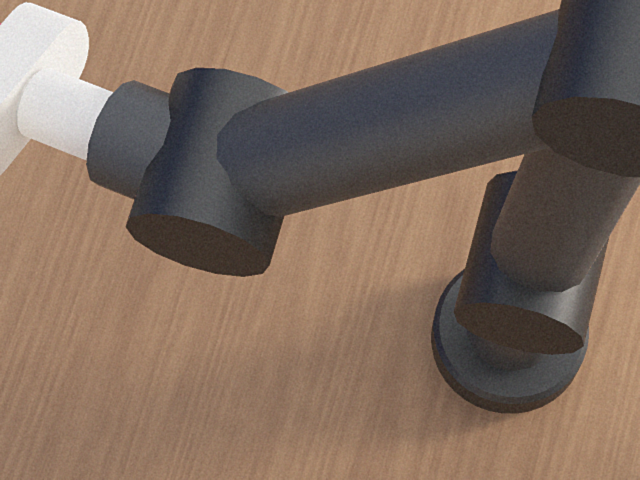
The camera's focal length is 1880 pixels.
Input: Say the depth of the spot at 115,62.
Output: 1.45 m from the camera.
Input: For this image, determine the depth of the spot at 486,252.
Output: Looks like 1.19 m.
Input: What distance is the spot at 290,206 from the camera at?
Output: 1.04 m.
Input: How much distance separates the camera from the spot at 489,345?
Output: About 1.30 m.
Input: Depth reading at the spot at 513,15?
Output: About 1.47 m.
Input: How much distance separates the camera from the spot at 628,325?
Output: About 1.38 m.
